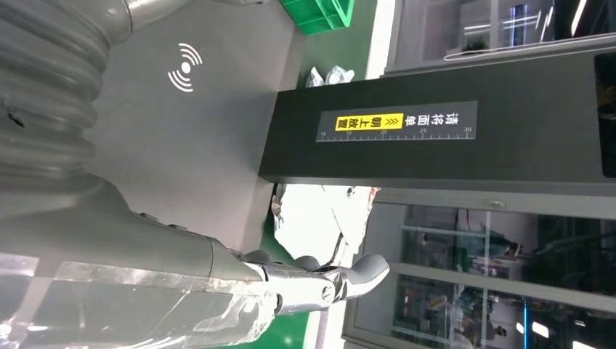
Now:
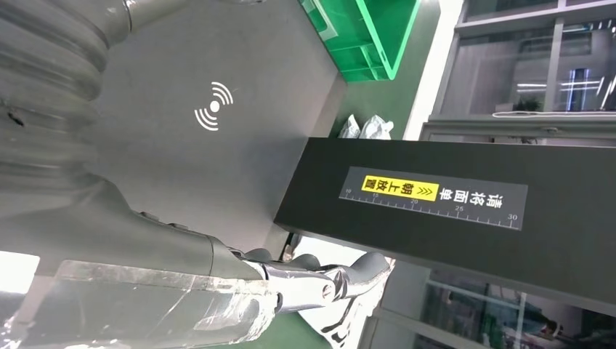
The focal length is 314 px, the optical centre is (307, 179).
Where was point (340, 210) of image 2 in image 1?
[318, 152]
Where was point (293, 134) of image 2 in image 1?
[263, 90]
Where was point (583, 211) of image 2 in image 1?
[522, 114]
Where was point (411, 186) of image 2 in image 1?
[379, 119]
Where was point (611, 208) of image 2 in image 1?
[542, 107]
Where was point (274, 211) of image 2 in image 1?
[257, 164]
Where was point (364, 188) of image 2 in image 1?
[337, 129]
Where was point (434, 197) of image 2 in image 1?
[400, 125]
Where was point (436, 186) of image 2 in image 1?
[401, 115]
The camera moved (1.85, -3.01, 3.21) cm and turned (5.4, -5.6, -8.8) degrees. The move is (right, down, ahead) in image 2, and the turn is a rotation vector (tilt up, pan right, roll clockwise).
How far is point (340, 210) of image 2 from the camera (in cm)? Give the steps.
Same point in image 1: (318, 152)
Lens distortion: small
Without the rotation = (318, 152) rotated by (-5.4, 5.6, 8.8) degrees = (351, 186)
Disparity in y = 186 - 210 = -24 px
Pixels from centre = 186 - 179 = 7 px
Depth = (focal length * move down - pixels from centre * move ahead) / disparity = (314 * (-3.01) - 7 * 3.21) / (-24) = (-945.14 - 22.47) / (-24) = -967.61 / (-24) = 40.3 cm
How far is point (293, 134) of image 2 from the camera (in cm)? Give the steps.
Same point in image 1: (263, 90)
Lens distortion: small
Without the rotation = (263, 90) rotated by (-5.4, 5.6, 8.8) degrees = (306, 118)
Disparity in y = 118 - 134 = -16 px
Pixels from centre = 118 - 179 = -61 px
Depth = (focal length * move down - pixels from centre * move ahead) / disparity = (314 * (-3.01) - (-61) * 3.21) / (-16) = (-945.14 - (-195.81)) / (-16) = -749.33 / (-16) = 46.8 cm
